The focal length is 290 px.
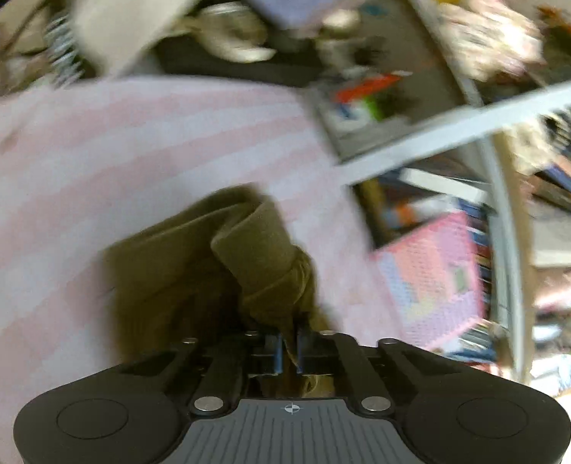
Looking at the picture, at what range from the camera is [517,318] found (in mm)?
563

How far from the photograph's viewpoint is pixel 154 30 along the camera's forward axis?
20.9 cm

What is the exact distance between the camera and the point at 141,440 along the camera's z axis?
0.041 metres

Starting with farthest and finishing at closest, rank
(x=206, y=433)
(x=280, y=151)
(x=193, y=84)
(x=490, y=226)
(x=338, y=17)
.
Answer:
(x=490, y=226)
(x=338, y=17)
(x=280, y=151)
(x=193, y=84)
(x=206, y=433)

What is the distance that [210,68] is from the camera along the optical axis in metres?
0.267

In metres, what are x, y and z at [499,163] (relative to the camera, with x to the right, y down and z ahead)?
(0.442, -0.153, 0.461)

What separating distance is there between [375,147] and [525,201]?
0.320 metres

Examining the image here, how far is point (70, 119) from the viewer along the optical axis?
132 millimetres

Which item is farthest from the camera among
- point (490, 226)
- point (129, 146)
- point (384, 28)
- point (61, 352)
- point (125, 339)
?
point (384, 28)

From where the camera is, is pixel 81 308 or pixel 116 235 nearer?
pixel 81 308

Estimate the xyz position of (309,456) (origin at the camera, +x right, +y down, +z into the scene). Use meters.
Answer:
(0.004, 0.041, 0.040)

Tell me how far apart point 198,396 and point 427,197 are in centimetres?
53.7

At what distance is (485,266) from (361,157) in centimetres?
38.7

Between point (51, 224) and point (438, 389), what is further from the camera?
point (51, 224)

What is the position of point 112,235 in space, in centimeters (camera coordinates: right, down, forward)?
(-10.0, 0.1, 14.3)

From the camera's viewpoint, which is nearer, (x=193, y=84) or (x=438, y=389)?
(x=438, y=389)

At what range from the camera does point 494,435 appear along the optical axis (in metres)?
0.036

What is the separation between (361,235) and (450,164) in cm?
24.2

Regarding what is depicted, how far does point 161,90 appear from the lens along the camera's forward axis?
205 millimetres

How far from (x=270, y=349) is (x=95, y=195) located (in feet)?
0.429

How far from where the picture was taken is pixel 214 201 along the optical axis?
5.79 inches

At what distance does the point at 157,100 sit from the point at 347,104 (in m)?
0.411

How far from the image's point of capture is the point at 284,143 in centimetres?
35.9
